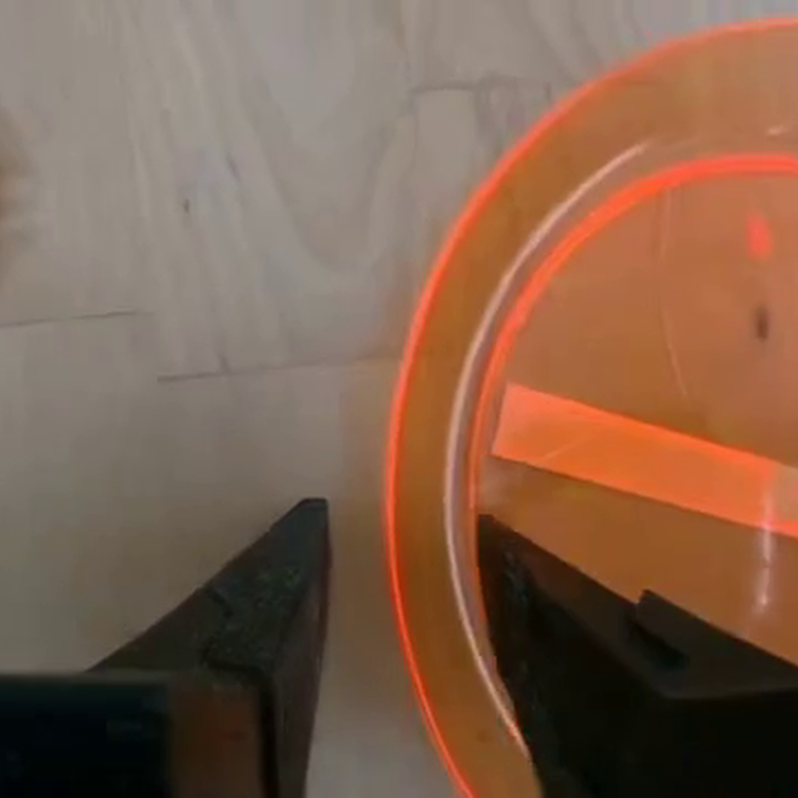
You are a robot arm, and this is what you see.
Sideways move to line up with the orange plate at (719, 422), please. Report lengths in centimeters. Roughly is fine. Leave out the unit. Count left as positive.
-6
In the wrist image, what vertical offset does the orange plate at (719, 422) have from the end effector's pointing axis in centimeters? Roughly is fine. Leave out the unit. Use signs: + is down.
-1
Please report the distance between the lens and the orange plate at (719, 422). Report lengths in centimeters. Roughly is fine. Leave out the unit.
12
